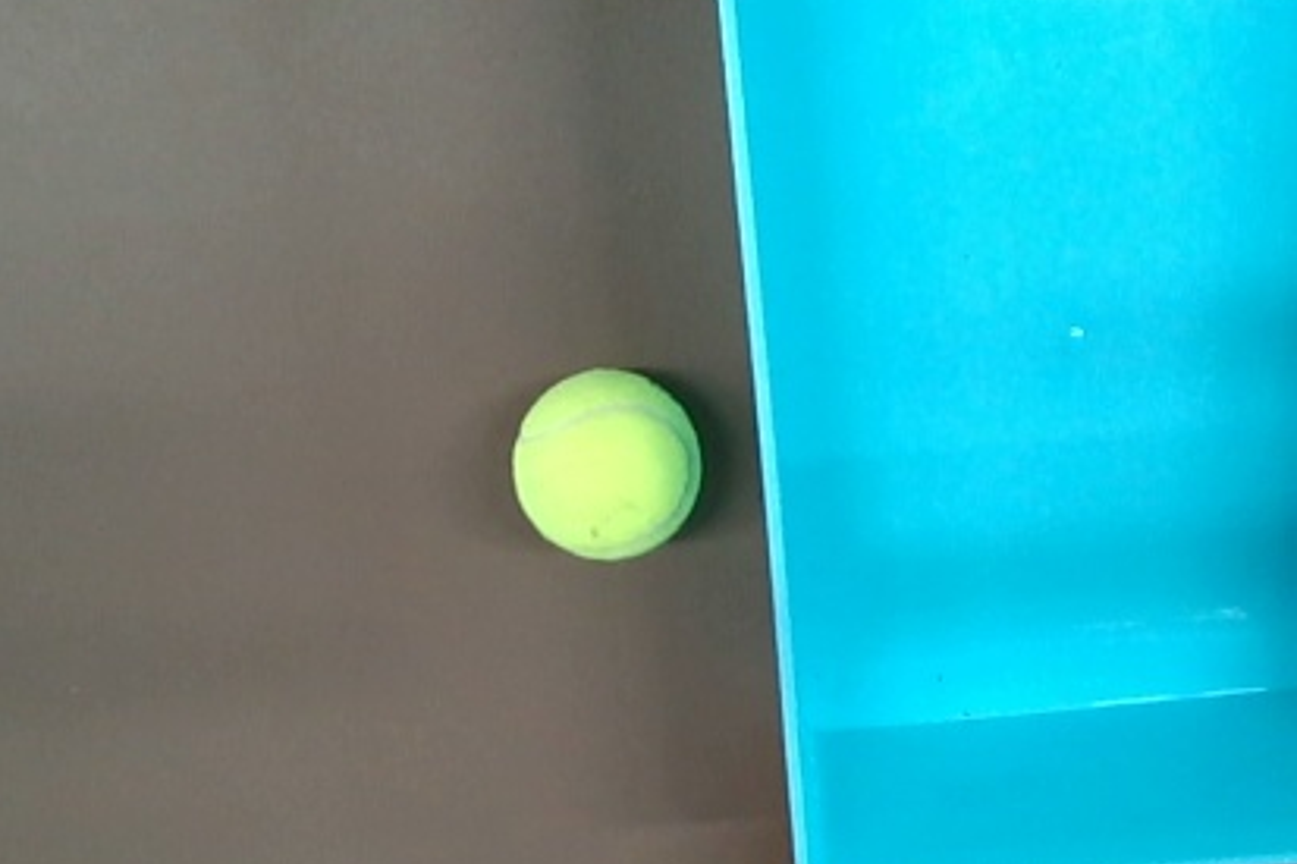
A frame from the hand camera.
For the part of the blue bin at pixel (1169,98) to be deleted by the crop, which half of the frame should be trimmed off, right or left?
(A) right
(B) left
A
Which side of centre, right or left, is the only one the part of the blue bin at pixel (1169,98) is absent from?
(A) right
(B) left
B
